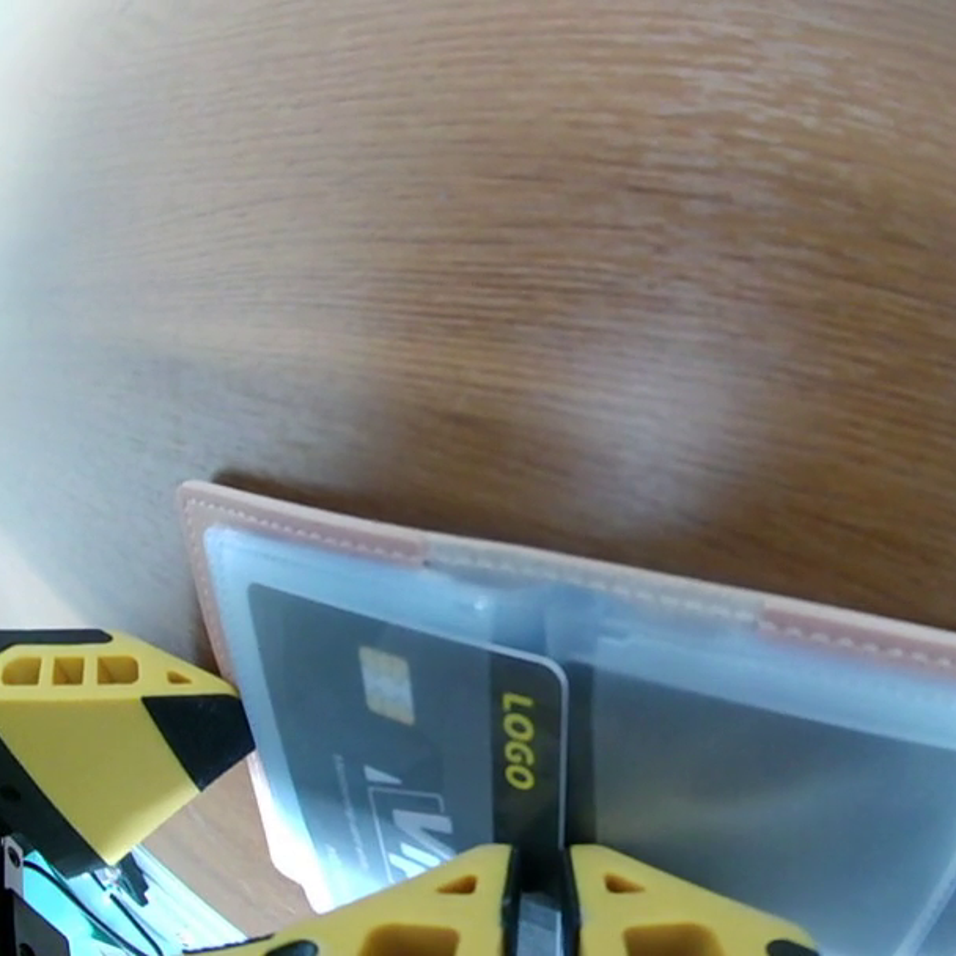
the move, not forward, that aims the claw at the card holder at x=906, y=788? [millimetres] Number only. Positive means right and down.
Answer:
42, -22
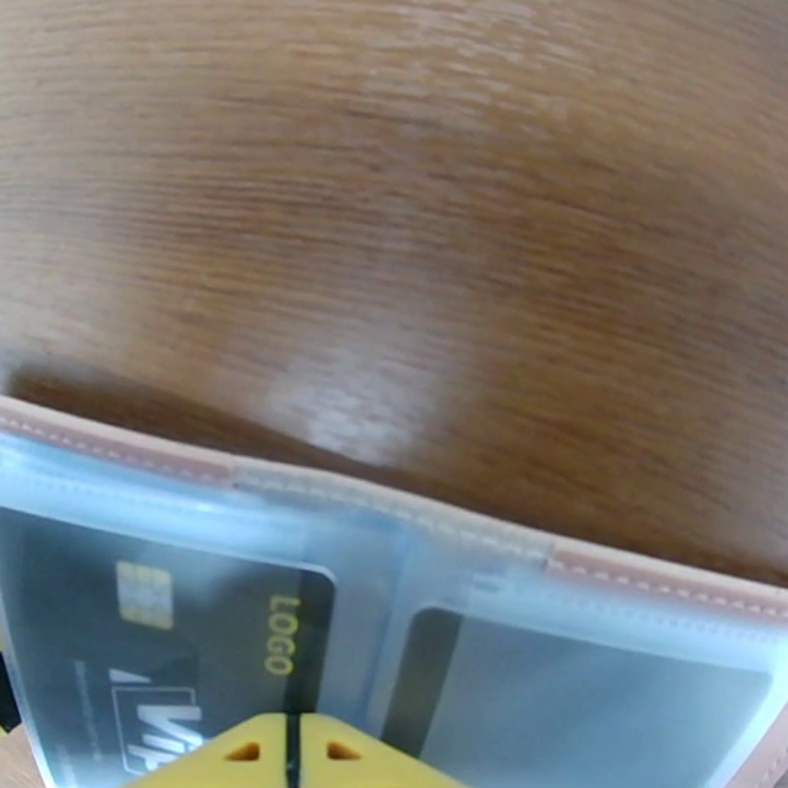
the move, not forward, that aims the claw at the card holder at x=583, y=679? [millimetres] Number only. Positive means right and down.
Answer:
37, -17
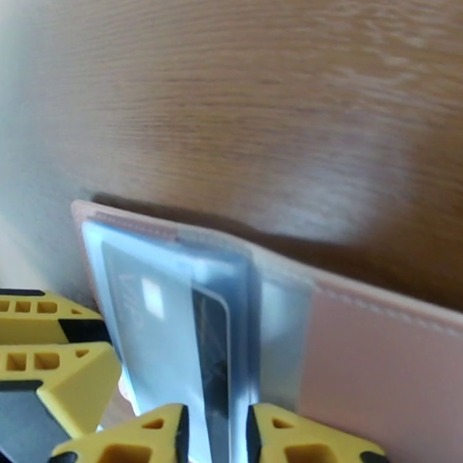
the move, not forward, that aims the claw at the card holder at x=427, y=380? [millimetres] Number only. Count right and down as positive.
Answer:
38, -31
